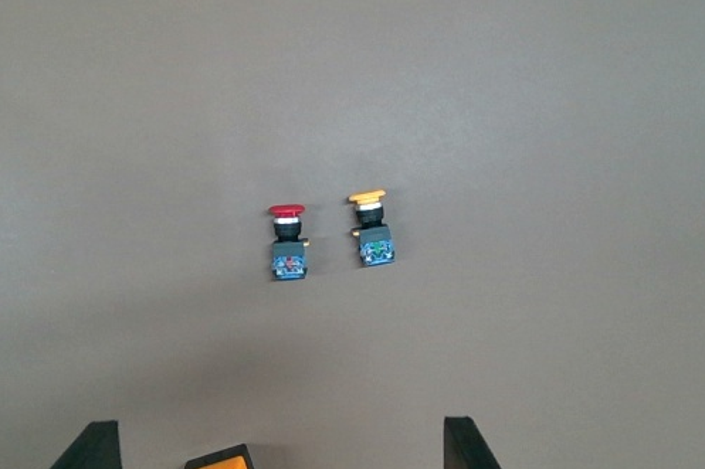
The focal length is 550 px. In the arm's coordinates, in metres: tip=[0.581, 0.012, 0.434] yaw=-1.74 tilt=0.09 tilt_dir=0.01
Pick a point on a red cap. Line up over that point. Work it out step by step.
Red cap: at (281, 211)
Going straight down, the gripper lands at: (311, 271)
Offset right in the image ≈ -0.030 m
Offset up in the image ≈ 0.066 m
Image right, in the arm's axes = (cos(yaw), sin(yaw)) = (cos(-1.74), sin(-1.74)) = (-0.168, -0.986)
Image up, in the arm's axes = (-sin(yaw), cos(yaw)) = (0.986, -0.168)
Move = offset right · image right + offset up · image up = -0.030 · (-0.168, -0.986) + 0.066 · (0.986, -0.168) = (0.070, 0.018) m
New position = tip + move = (0.581, 0.012) + (0.070, 0.018) = (0.651, 0.030) m
Distance to move = √(0.070² + 0.018²) = 0.072 m
Lined up already (within 0.02 m)? 0.072 ≥ 0.02, so no
